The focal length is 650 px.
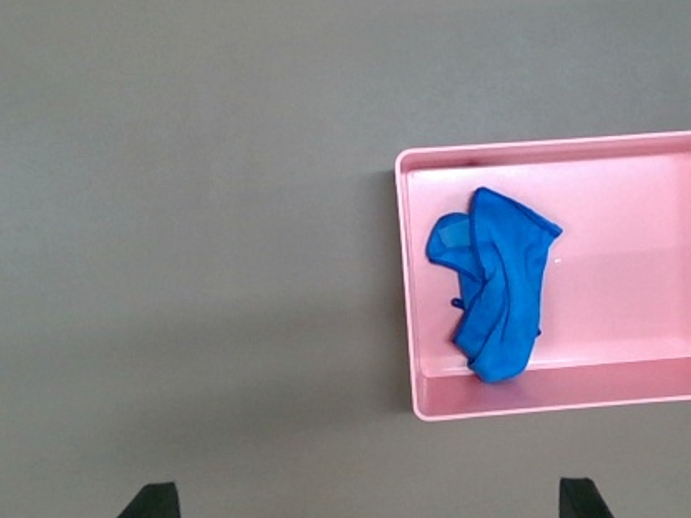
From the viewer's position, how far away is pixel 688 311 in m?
0.635

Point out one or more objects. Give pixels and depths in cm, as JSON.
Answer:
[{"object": "rag", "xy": [492, 281], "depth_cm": 62.5}, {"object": "pink bin", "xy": [658, 256], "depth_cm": 63.2}]

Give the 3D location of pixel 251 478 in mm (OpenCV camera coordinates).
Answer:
(-97, 232, 689)

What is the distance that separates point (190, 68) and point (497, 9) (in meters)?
0.308

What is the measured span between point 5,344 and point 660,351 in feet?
2.223

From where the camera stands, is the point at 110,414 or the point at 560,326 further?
the point at 110,414

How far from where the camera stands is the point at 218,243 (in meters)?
0.665

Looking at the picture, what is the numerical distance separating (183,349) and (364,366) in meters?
0.186

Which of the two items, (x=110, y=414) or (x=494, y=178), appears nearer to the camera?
(x=494, y=178)

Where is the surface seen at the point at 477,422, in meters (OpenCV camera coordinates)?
(0.139, 0.172, 0.663)

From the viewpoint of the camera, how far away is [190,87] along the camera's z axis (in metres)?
0.651

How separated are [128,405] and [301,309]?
20.7cm

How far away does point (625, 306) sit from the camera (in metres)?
0.640

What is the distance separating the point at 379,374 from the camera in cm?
66.6

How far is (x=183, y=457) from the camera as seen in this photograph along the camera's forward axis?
692 millimetres

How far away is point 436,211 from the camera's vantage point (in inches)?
25.46

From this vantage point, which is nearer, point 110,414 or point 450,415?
point 450,415

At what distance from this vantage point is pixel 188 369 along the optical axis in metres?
0.681
